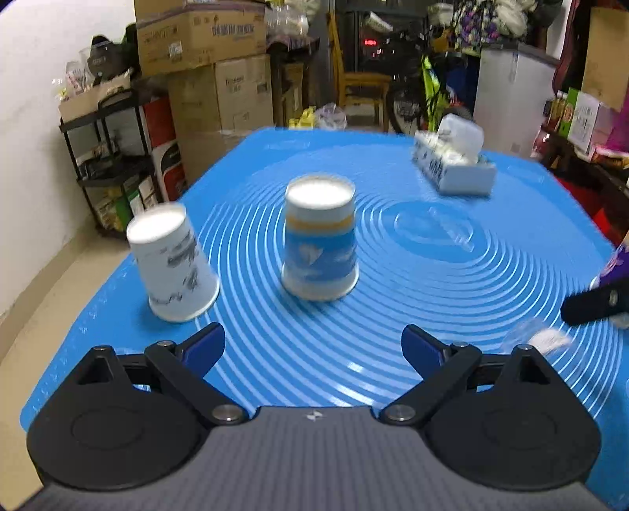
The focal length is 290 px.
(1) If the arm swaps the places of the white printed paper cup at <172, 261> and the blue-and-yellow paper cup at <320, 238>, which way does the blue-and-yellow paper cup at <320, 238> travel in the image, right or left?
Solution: Left.
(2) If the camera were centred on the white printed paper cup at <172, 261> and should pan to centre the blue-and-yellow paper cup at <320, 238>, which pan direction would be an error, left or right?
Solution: Left.
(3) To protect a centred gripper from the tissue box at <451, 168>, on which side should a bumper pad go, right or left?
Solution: Right.
